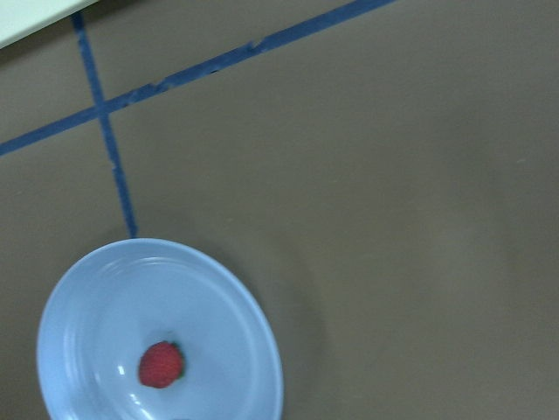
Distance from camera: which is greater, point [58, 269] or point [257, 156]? point [58, 269]
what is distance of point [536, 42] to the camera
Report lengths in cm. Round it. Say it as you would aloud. twenty-four centimetres
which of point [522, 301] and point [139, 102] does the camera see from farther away point [139, 102]
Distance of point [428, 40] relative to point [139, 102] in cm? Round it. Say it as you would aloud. twenty-one centimetres
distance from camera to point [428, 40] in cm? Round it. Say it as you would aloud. twenty-six centimetres
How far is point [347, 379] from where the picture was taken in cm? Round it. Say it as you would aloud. twenty-eight centimetres
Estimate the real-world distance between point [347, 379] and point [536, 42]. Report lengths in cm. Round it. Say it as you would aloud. twenty-five centimetres
